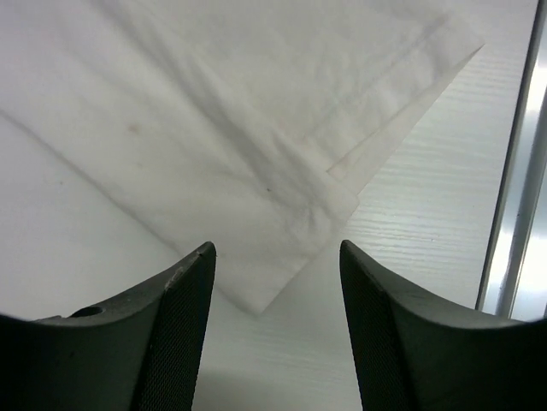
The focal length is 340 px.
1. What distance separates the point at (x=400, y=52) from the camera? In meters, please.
0.200 m
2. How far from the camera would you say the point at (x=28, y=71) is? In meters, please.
0.222 m
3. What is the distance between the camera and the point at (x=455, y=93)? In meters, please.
0.201 m
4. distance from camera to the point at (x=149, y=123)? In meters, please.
0.220 m
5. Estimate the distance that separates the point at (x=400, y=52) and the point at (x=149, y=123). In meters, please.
0.164 m
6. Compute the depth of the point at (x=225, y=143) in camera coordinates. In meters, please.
0.218 m
